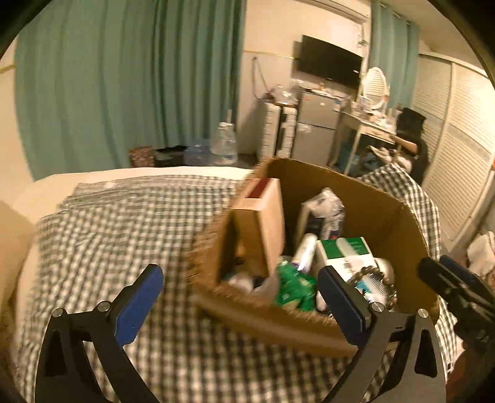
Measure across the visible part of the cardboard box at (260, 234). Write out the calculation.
Actual size ~ 12.3 cm
Endpoints: (254, 179), (265, 277)
Apparent size = sqrt((265 - 254)**2 + (277 - 179)**2) = 99 px
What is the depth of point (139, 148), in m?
1.53
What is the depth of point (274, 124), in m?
1.50
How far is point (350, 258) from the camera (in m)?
0.23
